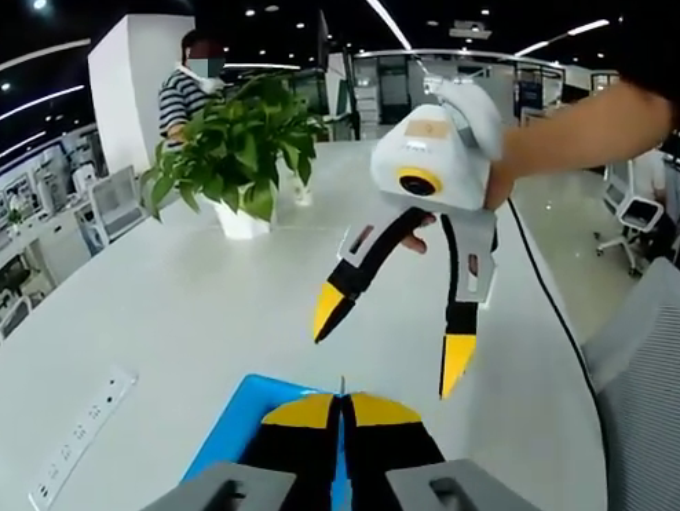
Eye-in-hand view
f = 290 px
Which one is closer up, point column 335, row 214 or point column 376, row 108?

Point column 335, row 214.

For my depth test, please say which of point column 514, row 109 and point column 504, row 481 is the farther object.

Point column 514, row 109.

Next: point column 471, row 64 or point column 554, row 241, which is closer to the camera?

Point column 554, row 241.

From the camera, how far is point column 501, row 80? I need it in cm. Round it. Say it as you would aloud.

Four hundred forty-one centimetres.

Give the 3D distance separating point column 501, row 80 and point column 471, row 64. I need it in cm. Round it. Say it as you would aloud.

Sixty-nine centimetres.

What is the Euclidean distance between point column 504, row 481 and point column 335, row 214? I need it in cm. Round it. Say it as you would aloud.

Sixty-three centimetres.

